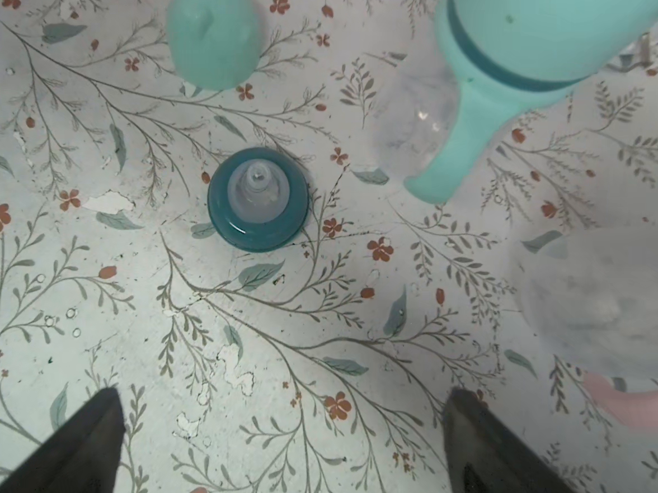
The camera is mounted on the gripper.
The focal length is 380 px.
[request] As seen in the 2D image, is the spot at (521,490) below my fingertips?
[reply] Yes
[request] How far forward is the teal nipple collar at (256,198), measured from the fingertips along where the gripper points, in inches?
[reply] 6 inches
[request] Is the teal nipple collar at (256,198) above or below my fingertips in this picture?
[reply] Above
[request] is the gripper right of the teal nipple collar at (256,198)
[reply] Yes
